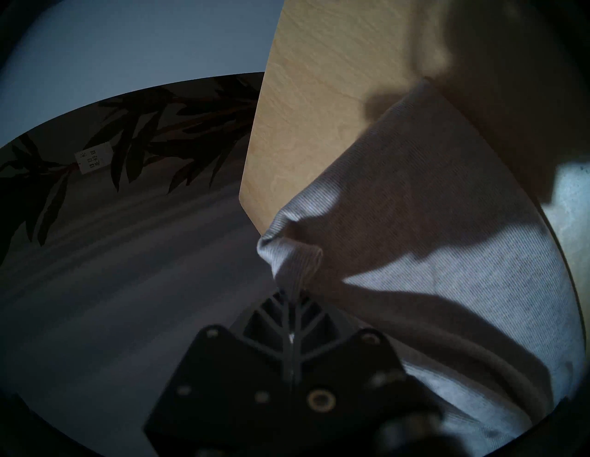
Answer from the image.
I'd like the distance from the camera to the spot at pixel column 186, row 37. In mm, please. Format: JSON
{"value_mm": 322}
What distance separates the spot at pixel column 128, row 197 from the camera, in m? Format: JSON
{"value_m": 0.886}
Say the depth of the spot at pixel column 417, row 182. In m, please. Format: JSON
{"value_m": 0.131}
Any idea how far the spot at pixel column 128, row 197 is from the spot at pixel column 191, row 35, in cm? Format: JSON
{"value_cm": 79.5}
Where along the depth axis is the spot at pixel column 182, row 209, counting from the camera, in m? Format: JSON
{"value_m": 0.934}
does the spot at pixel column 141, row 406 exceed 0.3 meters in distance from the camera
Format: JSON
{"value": true}
